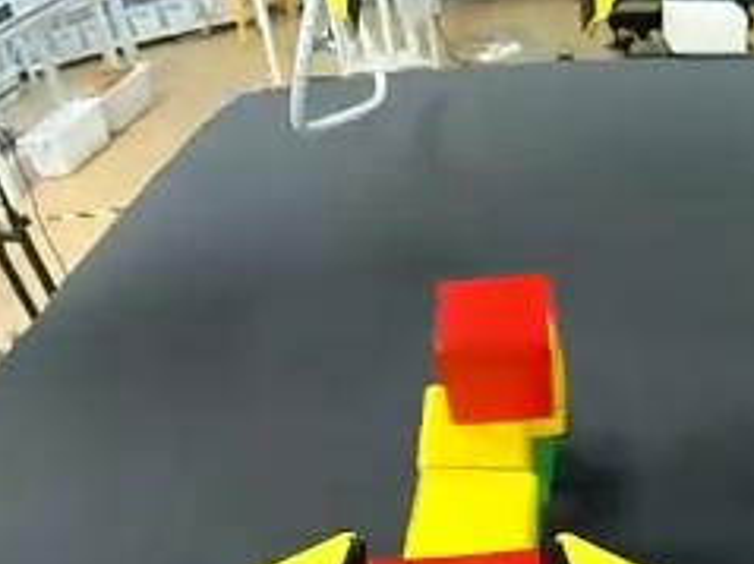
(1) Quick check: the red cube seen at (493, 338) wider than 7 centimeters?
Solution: No
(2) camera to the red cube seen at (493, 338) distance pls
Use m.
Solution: 0.170 meters
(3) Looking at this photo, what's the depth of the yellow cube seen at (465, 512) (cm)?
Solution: 16.3 centimeters
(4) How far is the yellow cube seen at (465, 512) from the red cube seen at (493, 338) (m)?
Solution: 0.045 meters
